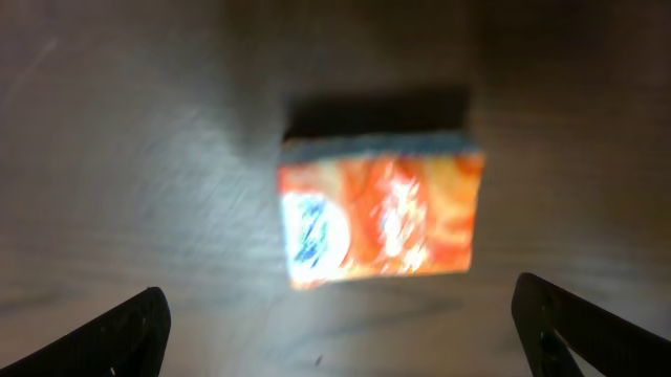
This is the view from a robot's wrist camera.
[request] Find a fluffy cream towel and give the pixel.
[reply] Fluffy cream towel not visible
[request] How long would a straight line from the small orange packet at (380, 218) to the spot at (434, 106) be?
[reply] ~5.3cm
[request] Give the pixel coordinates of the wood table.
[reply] (125, 157)
